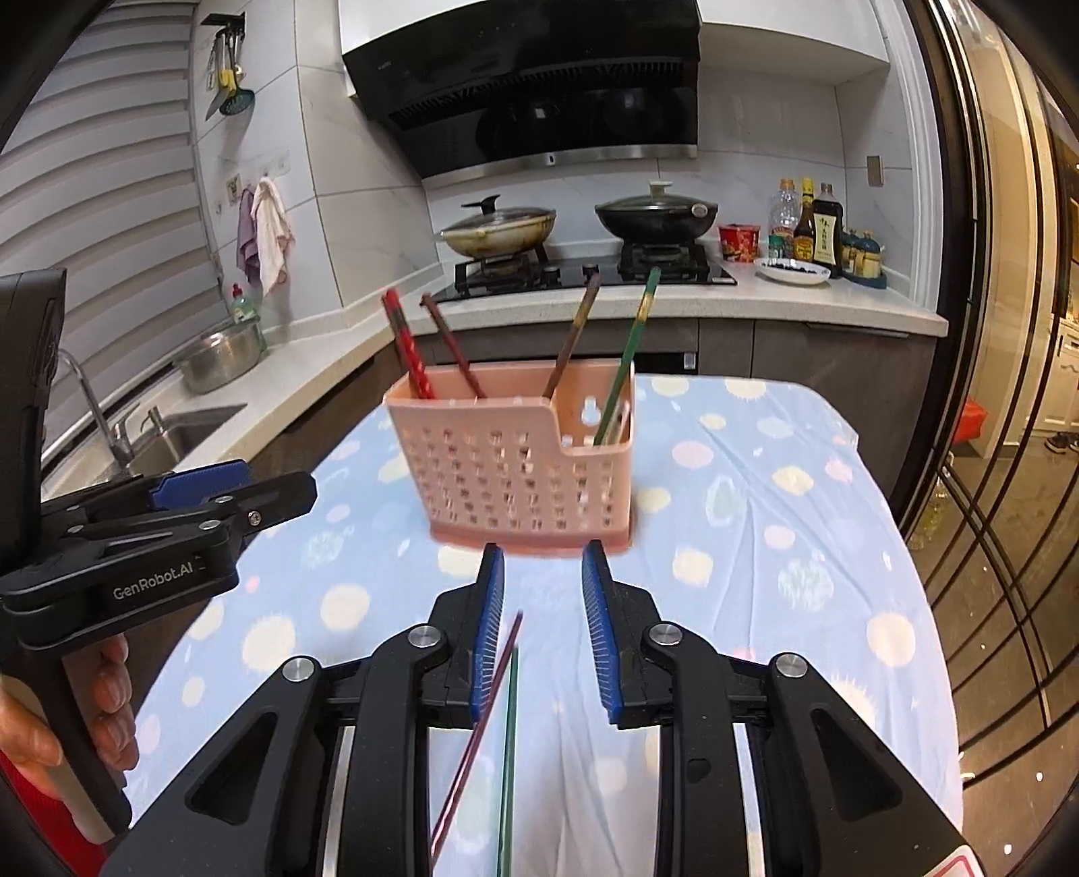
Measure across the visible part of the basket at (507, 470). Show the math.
True size ≈ 16.1 cm
Edges: (508, 362), (512, 552)
Apparent size = √((512 - 508)² + (552 - 362)²) = 190 px
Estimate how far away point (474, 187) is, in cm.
120.1
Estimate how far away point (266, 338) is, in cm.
100.3
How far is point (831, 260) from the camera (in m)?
0.84
